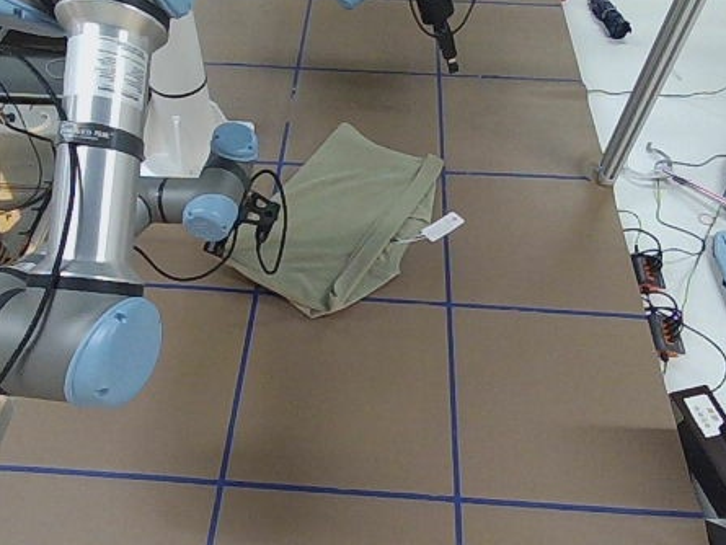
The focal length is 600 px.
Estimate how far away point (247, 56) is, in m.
1.735
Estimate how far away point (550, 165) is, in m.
1.477
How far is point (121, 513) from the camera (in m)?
0.986
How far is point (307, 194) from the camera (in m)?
1.398
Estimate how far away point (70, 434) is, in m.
1.066
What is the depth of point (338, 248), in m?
1.302
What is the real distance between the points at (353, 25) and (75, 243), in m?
1.522
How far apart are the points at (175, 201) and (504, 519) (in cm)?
73.5
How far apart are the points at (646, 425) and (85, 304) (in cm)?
96.5
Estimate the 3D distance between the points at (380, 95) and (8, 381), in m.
1.298
